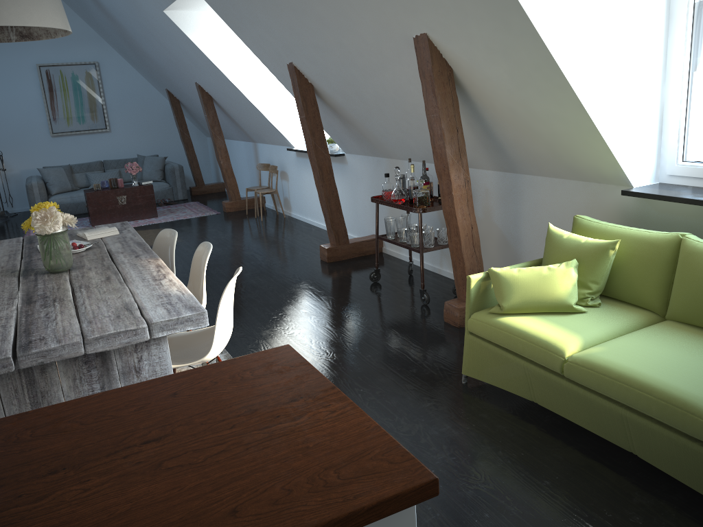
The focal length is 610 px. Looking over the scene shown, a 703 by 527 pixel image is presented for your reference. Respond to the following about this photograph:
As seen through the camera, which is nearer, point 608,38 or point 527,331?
point 527,331

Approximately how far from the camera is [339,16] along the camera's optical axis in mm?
4058

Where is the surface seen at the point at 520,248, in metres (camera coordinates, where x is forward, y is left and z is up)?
(4.30, -1.20, 0.11)

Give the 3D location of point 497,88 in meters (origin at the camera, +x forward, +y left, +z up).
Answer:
(3.48, -0.83, 1.00)

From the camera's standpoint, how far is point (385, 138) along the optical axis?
5.33 meters

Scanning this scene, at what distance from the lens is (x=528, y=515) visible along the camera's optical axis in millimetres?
2278

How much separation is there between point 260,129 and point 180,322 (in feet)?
20.4

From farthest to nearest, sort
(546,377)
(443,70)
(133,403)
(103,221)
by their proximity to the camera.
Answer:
(103,221) > (443,70) > (546,377) > (133,403)

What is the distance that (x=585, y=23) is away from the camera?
2975mm

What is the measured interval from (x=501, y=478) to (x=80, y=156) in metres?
10.3

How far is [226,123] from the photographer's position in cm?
938

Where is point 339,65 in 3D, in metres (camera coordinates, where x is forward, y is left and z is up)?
(4.71, 0.09, 1.53)

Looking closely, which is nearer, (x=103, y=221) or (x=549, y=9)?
(x=549, y=9)

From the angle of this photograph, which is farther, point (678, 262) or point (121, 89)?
point (121, 89)

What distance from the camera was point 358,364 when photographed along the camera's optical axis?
3.66 meters

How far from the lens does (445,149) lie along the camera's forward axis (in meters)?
3.74

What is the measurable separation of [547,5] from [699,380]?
1787 millimetres

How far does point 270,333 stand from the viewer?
4.24 metres

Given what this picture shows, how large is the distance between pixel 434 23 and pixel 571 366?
199 cm

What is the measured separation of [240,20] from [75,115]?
6498 mm

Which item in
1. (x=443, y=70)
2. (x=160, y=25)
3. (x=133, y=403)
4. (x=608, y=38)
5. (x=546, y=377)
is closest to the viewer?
(x=133, y=403)

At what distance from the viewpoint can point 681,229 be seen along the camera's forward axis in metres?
3.17

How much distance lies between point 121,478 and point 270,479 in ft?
0.92
